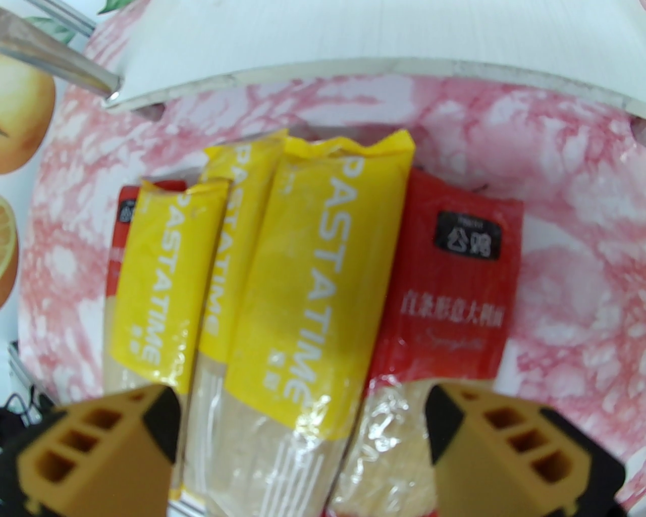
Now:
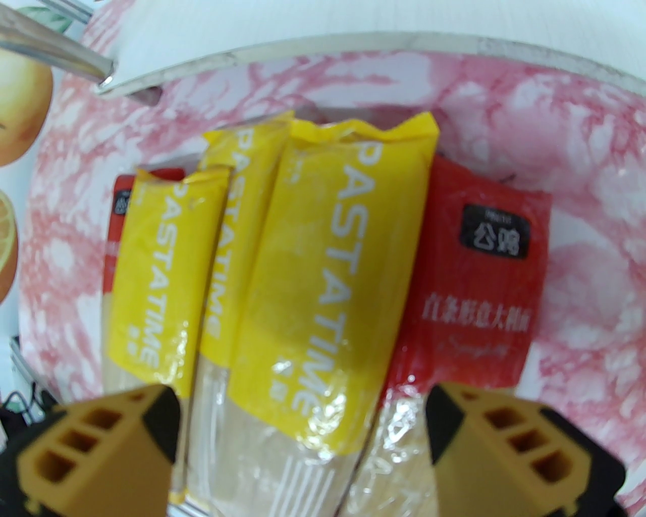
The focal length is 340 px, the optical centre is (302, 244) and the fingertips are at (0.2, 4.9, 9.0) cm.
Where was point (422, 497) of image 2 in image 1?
[408, 486]
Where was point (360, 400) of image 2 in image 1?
[345, 388]
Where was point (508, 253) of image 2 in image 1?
[481, 255]
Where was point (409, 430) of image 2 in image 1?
[393, 419]
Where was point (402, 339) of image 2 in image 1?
[383, 331]
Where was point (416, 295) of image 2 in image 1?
[394, 292]
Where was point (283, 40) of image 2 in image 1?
[279, 64]
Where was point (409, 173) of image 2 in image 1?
[387, 184]
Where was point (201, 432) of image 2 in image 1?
[198, 427]
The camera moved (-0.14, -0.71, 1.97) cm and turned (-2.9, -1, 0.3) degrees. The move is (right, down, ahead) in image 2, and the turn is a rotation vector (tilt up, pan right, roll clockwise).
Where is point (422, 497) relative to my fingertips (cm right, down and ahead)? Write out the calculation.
In image 1: (408, 486)
Lens distortion: too large to triangulate
Depth ~ 13.2 cm
Right of the camera ~ 6.5 cm
Down from the camera ~ 13.8 cm
From the fingertips = (right, down, depth) - fingertips = (6.5, 13.8, 13.2) - (0.2, 4.9, 9.0) = (6.3, 8.9, 4.2) cm
Is that point where the fingertips would close? no
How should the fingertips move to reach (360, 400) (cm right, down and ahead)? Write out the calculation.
In image 1: (345, 388)
Lens distortion: too large to triangulate
Depth ~ 13.4 cm
Right of the camera ~ 2.5 cm
Down from the camera ~ 6.8 cm
From the fingertips = (right, down, depth) - fingertips = (2.5, 6.8, 13.4) - (0.2, 4.9, 9.0) = (2.3, 1.9, 4.4) cm
Is that point where the fingertips would close? no
